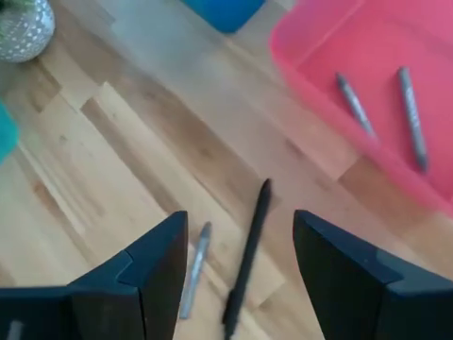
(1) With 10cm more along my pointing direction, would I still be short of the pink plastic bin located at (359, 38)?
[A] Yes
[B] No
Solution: A
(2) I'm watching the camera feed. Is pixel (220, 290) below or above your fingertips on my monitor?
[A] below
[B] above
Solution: A
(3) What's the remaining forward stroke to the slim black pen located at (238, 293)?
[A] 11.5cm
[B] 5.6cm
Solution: A
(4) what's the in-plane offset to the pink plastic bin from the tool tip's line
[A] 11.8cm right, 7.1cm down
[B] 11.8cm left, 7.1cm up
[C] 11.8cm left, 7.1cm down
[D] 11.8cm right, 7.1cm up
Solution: D
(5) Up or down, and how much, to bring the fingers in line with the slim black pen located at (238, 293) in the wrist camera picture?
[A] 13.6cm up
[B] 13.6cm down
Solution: B
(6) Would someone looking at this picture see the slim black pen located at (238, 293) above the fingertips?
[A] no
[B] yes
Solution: A
